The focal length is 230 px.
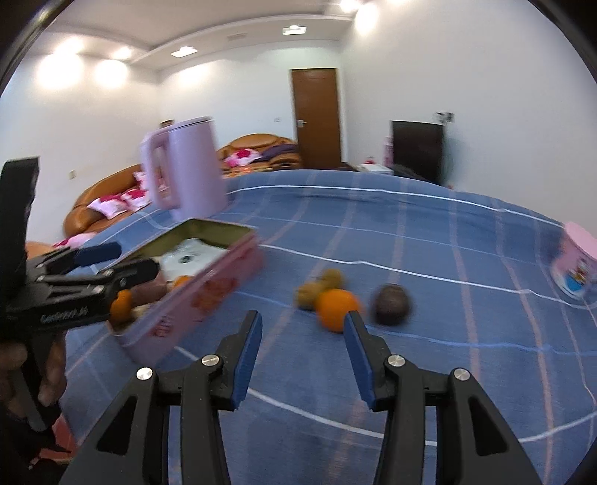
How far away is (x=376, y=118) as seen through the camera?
2.38 metres

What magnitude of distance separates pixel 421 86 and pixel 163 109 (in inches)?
173.71

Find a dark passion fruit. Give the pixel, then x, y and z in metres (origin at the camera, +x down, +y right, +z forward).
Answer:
[392, 304], at (0.041, 0.079, 0.184)

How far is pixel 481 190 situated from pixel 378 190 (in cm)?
120.2

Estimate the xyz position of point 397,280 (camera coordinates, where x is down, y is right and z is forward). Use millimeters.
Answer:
(26, 106, 237)

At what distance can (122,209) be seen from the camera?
5.729ft

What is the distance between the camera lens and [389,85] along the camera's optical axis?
5.981ft

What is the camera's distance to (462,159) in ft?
3.76

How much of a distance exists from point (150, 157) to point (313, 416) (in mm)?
449

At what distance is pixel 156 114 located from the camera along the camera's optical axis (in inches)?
122.21

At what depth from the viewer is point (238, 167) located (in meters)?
3.05

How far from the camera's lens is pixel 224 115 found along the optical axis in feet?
11.42

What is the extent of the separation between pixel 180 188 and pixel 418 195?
44.9cm

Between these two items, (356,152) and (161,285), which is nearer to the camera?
(161,285)

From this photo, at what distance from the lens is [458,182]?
4.090 feet

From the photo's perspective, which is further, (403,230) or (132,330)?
(403,230)

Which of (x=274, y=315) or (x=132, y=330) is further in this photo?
(x=274, y=315)

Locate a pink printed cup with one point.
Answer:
[575, 269]

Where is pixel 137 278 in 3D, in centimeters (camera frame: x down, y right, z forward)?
(1.5, -11.6, 13.2)
